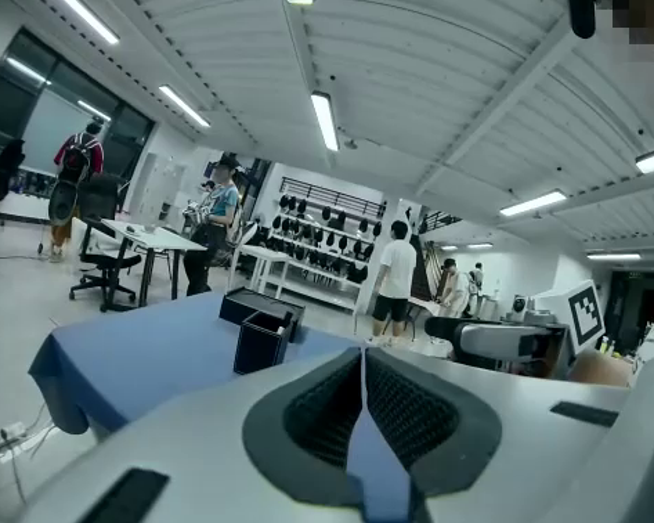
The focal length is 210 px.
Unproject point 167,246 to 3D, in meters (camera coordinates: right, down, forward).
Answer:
(-1.179, -0.091, 1.390)

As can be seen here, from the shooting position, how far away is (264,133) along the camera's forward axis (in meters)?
3.704

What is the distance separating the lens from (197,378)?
1.155ft

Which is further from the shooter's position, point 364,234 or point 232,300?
point 364,234

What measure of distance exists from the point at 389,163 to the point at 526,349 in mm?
3842

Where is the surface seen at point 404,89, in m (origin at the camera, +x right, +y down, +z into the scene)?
(0.722, -1.727, 1.602)

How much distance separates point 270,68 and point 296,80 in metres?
0.345

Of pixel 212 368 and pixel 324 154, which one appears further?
pixel 324 154

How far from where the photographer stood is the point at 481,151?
198.1cm

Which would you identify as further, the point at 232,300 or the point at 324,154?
the point at 324,154

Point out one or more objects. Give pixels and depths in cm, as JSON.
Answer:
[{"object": "pen holder", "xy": [263, 341], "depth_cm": 39.2}]

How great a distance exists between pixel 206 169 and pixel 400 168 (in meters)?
4.532

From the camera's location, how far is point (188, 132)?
382.2 centimetres

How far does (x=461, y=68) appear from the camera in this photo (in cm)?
108.0

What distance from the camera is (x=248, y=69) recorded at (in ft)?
6.358

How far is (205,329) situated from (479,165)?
337.3 cm

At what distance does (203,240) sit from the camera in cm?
199.8

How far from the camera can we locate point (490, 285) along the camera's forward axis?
4.260 meters
